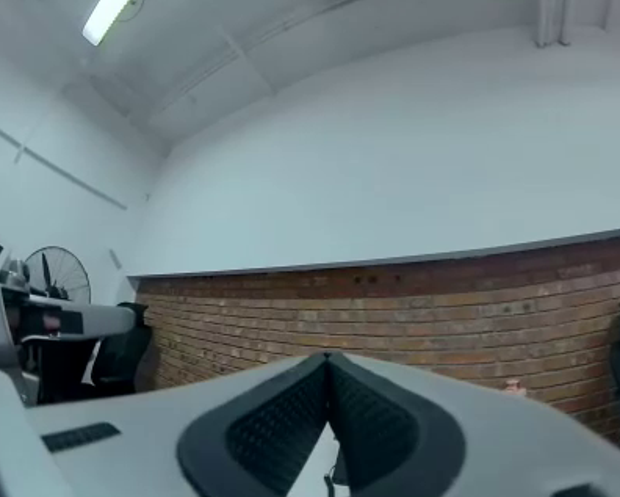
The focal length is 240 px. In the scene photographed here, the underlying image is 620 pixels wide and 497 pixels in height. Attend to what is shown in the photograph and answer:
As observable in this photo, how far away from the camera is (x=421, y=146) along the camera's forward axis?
102.0cm

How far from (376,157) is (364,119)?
33.0cm

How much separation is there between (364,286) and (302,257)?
0.320 meters

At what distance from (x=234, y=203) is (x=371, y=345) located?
124.2cm

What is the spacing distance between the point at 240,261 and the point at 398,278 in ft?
2.853

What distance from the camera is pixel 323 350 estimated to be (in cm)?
106.0

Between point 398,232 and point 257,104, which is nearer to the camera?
point 398,232

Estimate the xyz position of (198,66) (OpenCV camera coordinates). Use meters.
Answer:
(-1.094, -1.714, 1.802)

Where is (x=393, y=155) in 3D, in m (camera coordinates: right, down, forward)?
(0.415, -0.462, 1.082)

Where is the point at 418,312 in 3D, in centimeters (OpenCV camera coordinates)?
(45.4, 27.4, 91.5)

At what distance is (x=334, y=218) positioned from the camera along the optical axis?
3.697ft

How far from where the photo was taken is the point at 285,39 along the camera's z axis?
1.469 meters

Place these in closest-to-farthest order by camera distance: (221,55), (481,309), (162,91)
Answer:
(481,309)
(221,55)
(162,91)

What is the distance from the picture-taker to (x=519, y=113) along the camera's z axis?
80.5 cm

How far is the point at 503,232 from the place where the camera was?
72.6cm

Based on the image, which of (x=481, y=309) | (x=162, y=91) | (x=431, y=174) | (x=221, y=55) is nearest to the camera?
(x=481, y=309)

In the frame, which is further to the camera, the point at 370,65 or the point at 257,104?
the point at 257,104

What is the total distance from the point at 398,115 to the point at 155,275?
2.160 metres

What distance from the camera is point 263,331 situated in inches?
49.55

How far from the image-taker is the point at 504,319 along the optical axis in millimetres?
730

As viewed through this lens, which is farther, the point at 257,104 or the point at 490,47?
the point at 257,104

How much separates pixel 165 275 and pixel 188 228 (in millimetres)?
428

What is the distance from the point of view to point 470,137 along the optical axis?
2.969 feet
